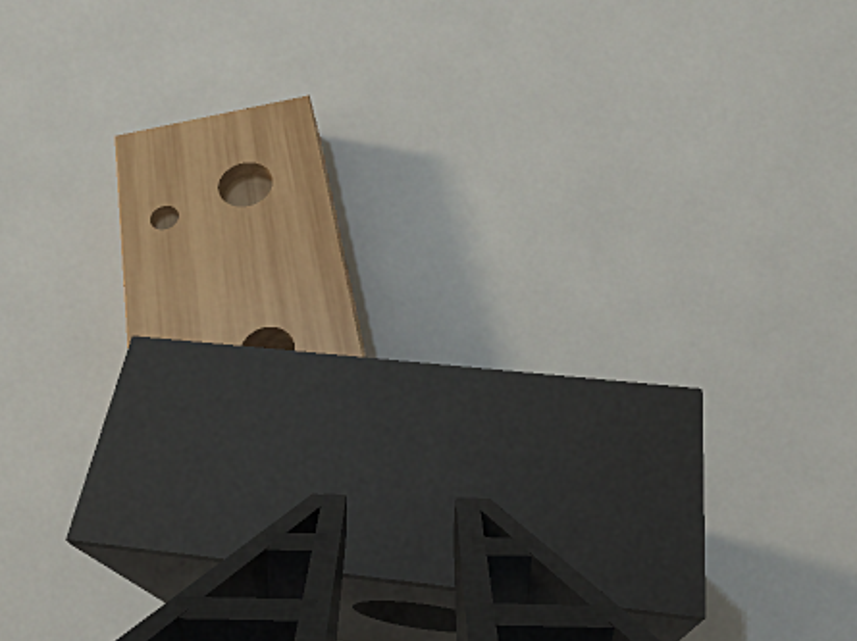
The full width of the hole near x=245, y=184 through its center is 14 mm.
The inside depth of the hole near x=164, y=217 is 3 mm.
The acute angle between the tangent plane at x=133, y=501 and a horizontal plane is 0 deg.
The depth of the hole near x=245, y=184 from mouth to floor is 5 mm.
